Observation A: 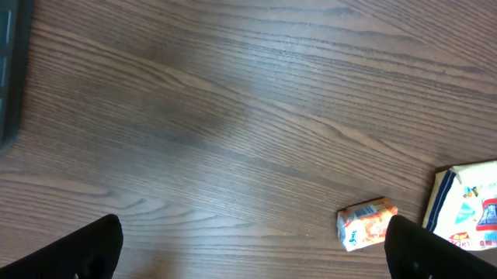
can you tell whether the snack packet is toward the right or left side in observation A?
right
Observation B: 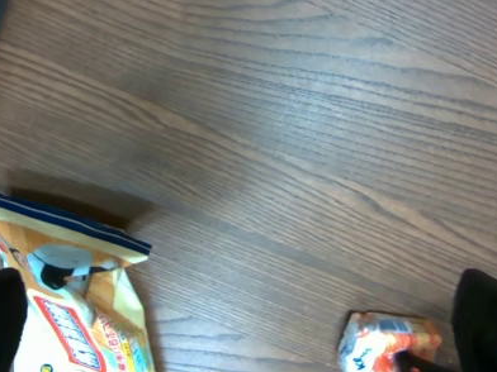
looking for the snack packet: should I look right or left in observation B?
right
